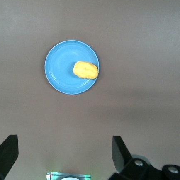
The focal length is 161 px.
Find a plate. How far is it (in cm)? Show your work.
Pixel: (62, 70)
Endpoints: (71, 40), (71, 94)
Apparent size = 94 - 40 = 54 px
Real size ≈ 20.0 cm
Distance from the camera = focal length * real size / apparent size = 161 * 20.0 / 54 = 59.6 cm
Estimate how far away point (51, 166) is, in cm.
68.8
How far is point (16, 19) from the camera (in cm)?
57.7
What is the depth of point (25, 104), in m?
0.638
